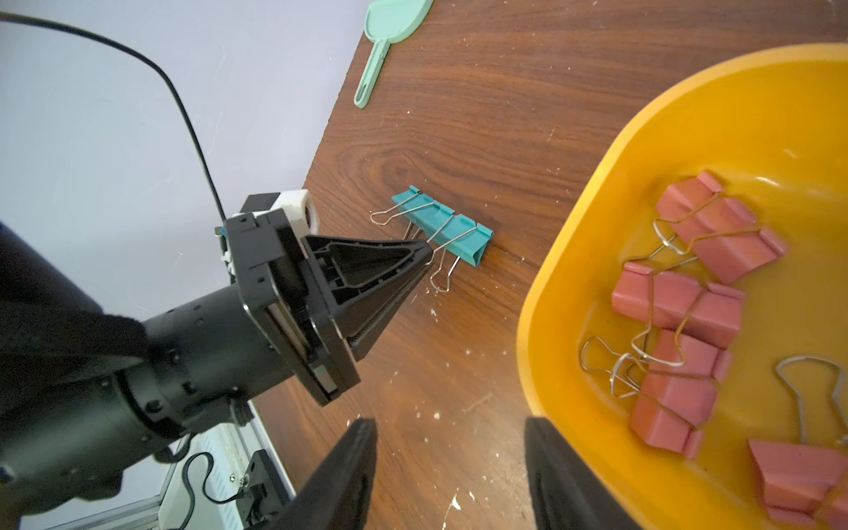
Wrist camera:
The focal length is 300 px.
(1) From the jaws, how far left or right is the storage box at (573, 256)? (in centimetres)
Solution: Right: 6.7 cm
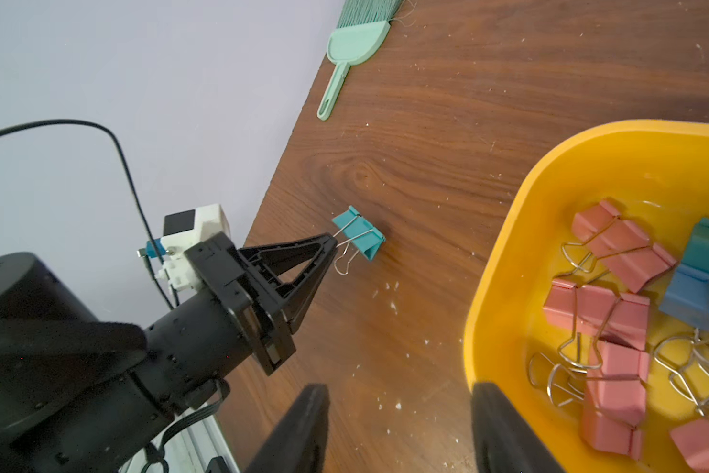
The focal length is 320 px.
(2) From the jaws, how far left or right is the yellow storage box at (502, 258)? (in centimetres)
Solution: Right: 6.9 cm
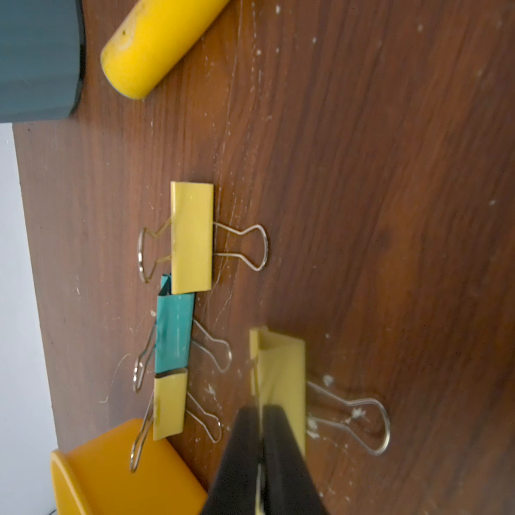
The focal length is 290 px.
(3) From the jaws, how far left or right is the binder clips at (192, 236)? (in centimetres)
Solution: Left: 2.7 cm
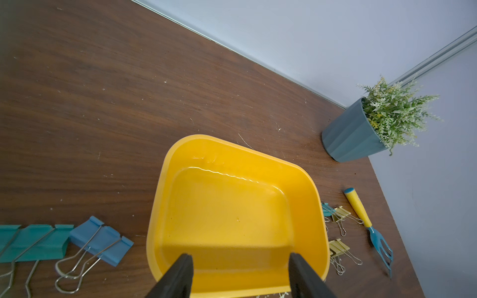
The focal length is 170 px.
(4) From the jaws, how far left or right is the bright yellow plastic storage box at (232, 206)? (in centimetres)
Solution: Left: 1.0 cm
